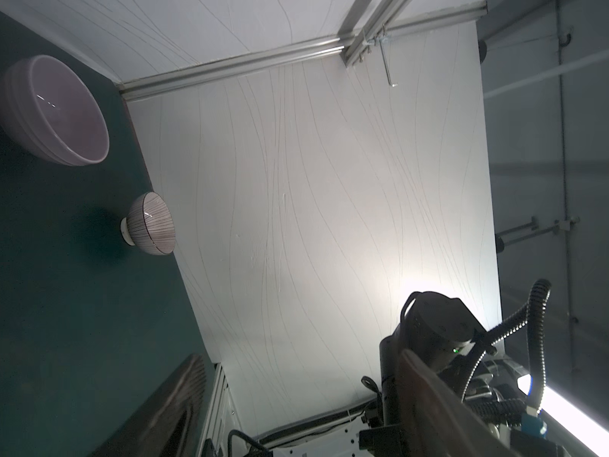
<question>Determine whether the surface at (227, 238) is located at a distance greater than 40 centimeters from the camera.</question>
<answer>yes</answer>
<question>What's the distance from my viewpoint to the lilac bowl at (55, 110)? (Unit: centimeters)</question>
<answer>Approximately 30.4 centimeters.</answer>
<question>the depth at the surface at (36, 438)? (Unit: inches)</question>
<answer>It's 9.3 inches away.</answer>
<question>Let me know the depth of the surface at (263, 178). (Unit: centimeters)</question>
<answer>Maybe 68.2 centimeters.</answer>
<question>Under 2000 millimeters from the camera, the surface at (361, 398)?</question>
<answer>yes</answer>
